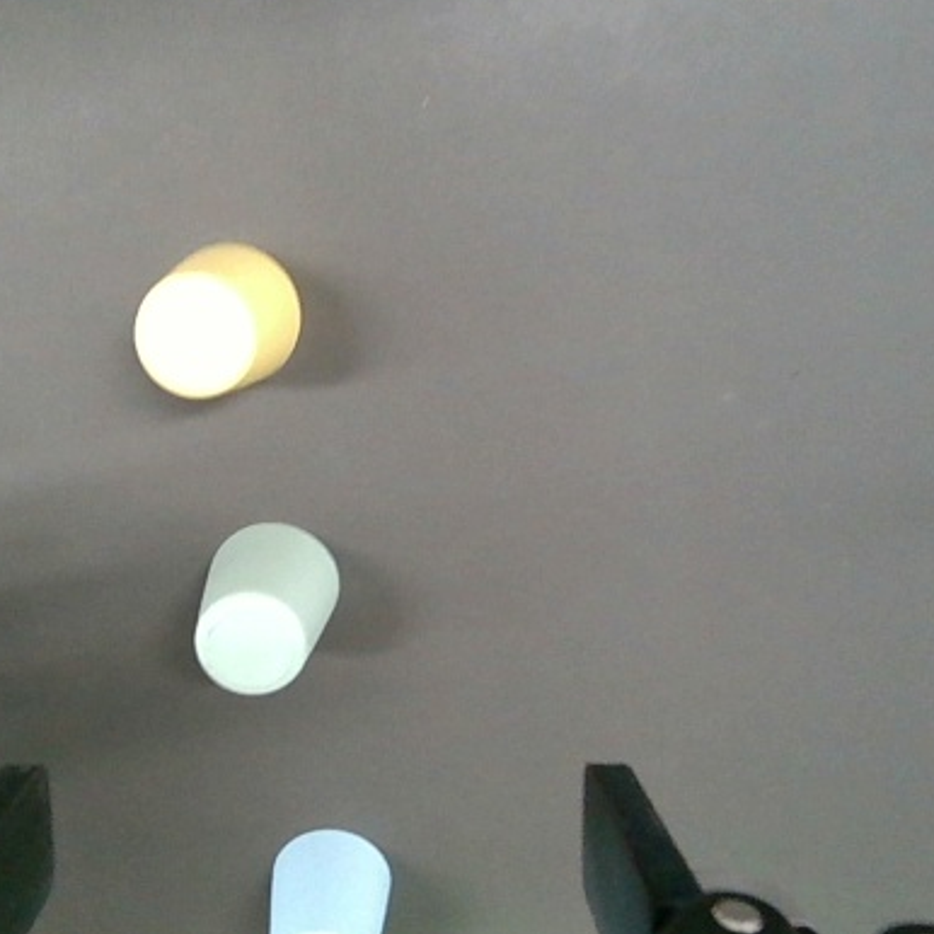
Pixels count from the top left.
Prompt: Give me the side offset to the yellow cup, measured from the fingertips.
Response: 5.2 centimetres to the left

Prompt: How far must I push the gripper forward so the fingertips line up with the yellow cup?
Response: 27.7 centimetres

